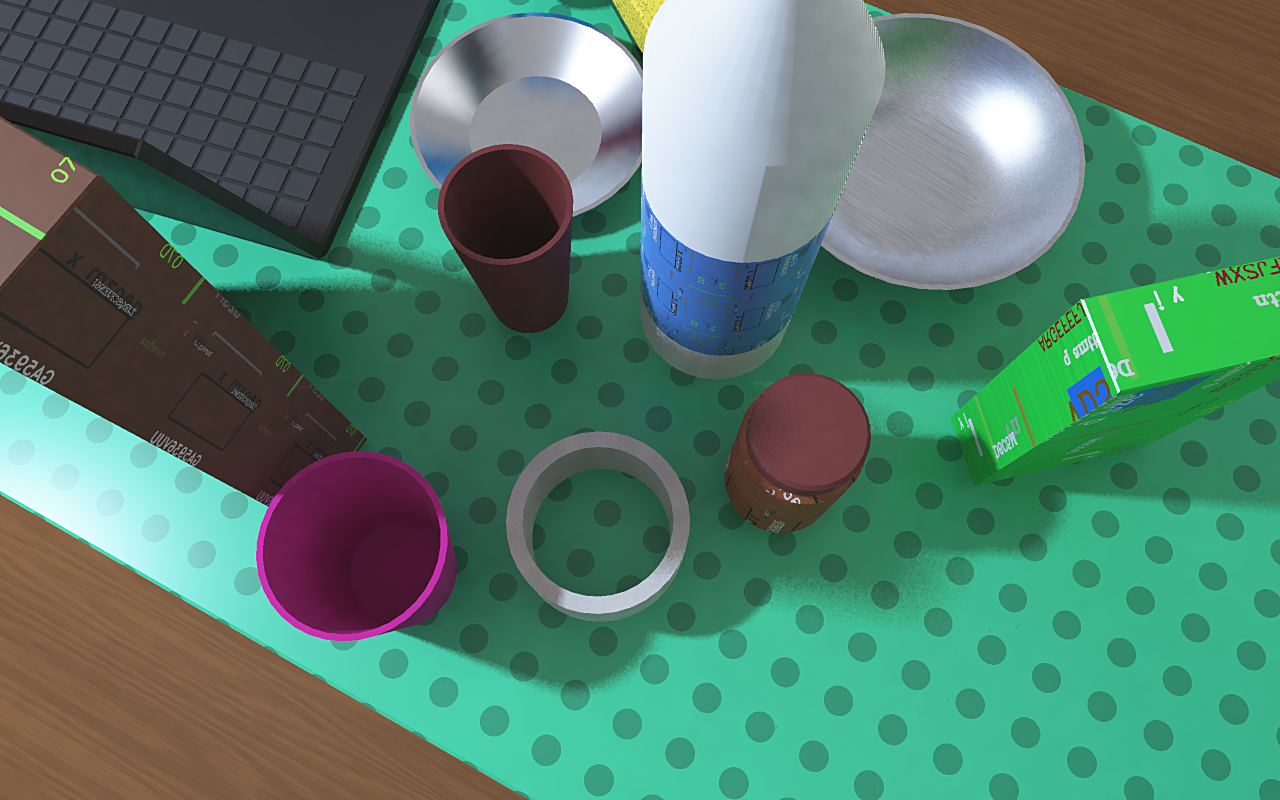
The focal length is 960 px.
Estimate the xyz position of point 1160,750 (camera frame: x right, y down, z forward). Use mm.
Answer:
(269, 181, 499)

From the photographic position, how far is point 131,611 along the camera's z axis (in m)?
1.420

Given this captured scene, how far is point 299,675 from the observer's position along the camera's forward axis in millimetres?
1394

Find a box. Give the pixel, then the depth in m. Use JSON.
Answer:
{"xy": [1126, 372], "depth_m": 0.381}

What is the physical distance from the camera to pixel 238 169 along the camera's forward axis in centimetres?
58.4

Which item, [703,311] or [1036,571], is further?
[1036,571]

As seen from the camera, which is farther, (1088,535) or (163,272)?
(1088,535)

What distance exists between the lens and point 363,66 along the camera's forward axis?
60.8cm

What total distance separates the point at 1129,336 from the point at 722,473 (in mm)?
226

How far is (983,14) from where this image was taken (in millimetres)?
1745

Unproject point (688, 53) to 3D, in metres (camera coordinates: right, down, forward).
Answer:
(0.016, -0.117, 0.325)

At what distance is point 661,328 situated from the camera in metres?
0.522

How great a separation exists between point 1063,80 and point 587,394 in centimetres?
149.6

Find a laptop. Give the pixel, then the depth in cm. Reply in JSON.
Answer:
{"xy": [215, 102], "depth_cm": 59.8}

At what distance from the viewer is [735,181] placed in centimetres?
35.0

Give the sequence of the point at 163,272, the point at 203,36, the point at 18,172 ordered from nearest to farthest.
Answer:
the point at 18,172, the point at 163,272, the point at 203,36

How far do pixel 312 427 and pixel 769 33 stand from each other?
0.296m

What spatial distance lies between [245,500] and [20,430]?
5.45 inches

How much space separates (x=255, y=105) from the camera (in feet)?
1.963
